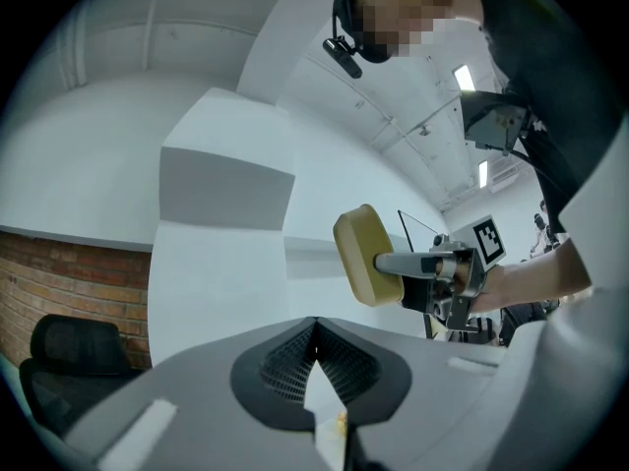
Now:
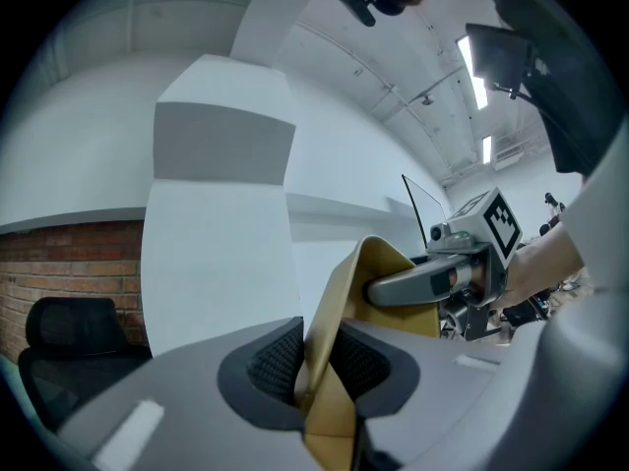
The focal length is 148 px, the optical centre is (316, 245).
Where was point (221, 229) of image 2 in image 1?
[223, 274]
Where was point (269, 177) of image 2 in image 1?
[268, 223]
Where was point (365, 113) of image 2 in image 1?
[365, 144]
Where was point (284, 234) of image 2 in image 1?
[281, 279]
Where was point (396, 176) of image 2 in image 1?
[392, 210]
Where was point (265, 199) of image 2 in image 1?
[264, 244]
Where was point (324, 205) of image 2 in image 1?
[320, 244]
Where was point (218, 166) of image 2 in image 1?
[220, 213]
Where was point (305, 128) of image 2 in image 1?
[306, 166]
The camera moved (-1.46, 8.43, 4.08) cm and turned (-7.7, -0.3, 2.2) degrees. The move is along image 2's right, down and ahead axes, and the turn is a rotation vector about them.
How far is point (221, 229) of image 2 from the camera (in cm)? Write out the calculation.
In image 1: (223, 274)
Lens distortion: too large to triangulate
Depth by eye ~ 35.3 cm
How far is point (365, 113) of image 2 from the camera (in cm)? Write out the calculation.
In image 1: (365, 144)
Lens distortion: too large to triangulate
Depth by eye ~ 140.4 cm
